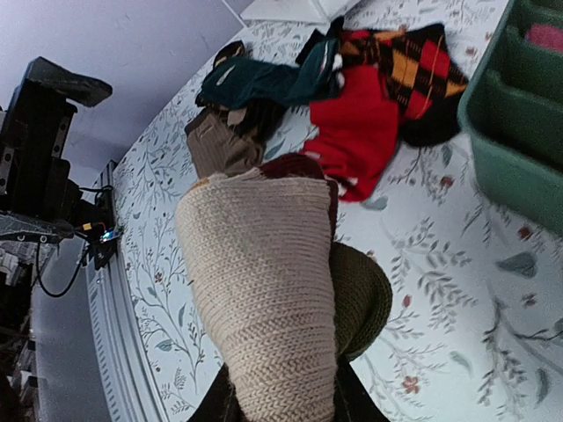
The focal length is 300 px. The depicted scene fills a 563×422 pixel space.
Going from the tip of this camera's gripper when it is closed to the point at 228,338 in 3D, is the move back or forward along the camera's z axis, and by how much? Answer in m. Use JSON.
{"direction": "back", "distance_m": 0.022}

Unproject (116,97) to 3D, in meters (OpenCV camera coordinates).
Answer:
(-0.383, -0.257, 0.585)

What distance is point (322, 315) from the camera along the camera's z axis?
7.4 centimetres

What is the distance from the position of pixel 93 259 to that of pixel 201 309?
0.55 m

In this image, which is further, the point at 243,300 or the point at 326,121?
the point at 326,121

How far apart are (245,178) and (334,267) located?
0.04 meters

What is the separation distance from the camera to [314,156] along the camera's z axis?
0.28 meters

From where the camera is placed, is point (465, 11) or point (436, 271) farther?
point (465, 11)

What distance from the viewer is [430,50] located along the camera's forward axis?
0.27m

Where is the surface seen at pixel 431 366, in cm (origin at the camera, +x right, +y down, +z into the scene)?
(10.3, 10.9, 17.2)

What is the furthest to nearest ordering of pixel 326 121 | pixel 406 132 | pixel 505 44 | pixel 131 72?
pixel 131 72 → pixel 326 121 → pixel 406 132 → pixel 505 44

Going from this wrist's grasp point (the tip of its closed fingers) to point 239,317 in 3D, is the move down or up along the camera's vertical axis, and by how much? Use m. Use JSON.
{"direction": "up", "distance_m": 0.025}

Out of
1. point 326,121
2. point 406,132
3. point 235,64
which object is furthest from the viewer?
point 235,64

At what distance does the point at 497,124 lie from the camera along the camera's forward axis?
18.0cm

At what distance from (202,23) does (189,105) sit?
8.98 inches

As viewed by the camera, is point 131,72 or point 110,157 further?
point 110,157

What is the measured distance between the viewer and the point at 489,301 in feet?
0.55

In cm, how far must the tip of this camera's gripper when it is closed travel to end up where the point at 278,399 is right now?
3.4

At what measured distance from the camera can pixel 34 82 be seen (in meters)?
0.16

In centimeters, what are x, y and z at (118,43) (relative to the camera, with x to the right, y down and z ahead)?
(-35.5, -35.7, 51.2)

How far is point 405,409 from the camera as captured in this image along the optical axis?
0.17 meters

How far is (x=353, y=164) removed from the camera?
26.0 centimetres

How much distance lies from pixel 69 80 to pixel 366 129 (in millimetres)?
246

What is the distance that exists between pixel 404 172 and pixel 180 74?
0.59 m

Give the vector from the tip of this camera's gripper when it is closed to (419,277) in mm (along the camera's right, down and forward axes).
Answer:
(100, -1, 111)

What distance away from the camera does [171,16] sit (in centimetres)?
53.5

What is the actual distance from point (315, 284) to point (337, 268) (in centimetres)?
2.0
